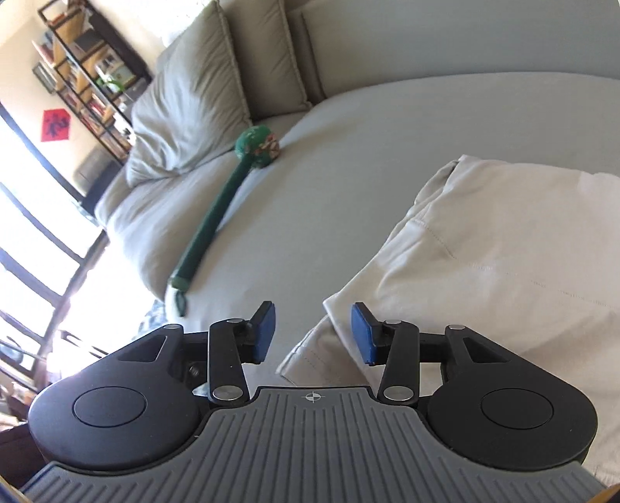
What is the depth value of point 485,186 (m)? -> Depth: 0.189 meters.
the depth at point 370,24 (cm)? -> That's 49.5 centimeters.
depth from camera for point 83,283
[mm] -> Its depth is about 2065 millimeters.
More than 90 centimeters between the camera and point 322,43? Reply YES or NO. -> NO
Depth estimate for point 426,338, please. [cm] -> 9.1 centimeters.
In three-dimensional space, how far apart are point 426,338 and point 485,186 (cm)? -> 15.3 centimeters
